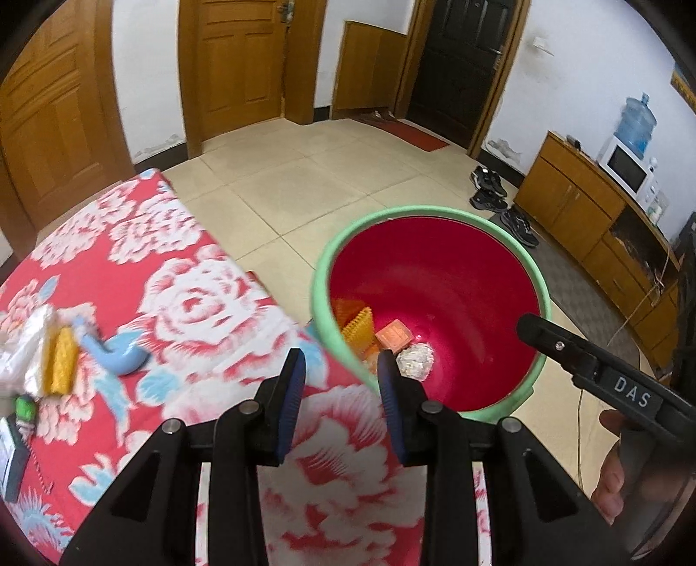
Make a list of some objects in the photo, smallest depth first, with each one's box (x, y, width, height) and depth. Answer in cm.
yellow corrugated object: [341, 307, 34, 49], 39.5 cm
orange sponge: [376, 319, 37, 35], 42.1 cm
wooden cabinet: [515, 159, 61, 67], 113.9 cm
black shoe: [500, 208, 39, 40], 120.3 cm
black shoe: [469, 190, 39, 23], 127.6 cm
black shoe: [471, 165, 36, 33], 141.4 cm

